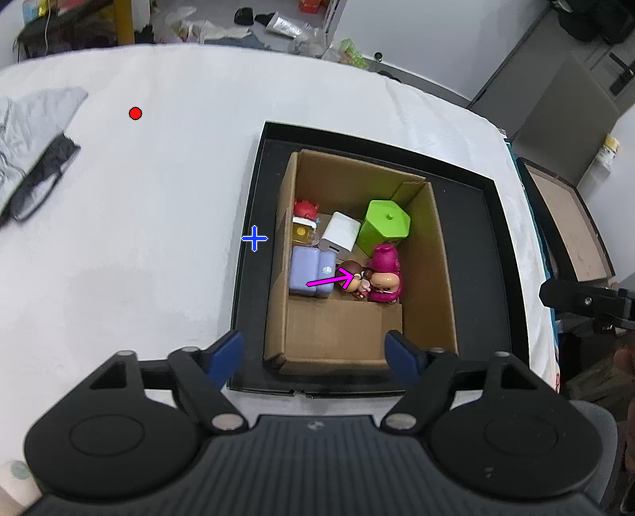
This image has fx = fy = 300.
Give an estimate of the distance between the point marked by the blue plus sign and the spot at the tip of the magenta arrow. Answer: 12.2 cm
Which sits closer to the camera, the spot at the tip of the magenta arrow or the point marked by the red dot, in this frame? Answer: the spot at the tip of the magenta arrow
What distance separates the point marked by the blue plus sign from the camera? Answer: 34.2 cm
